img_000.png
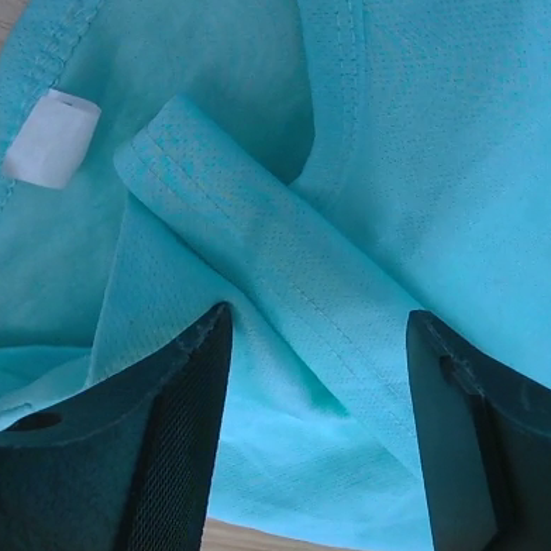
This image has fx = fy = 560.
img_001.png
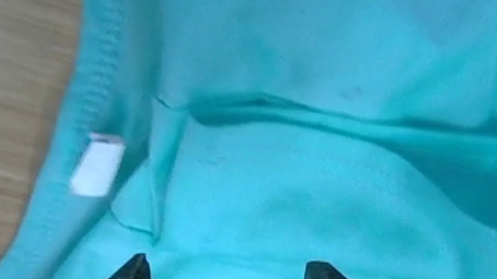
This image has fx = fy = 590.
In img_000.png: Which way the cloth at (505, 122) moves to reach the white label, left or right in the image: left.
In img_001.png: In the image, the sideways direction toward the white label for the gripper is left.
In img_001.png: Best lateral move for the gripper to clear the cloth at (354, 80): left.
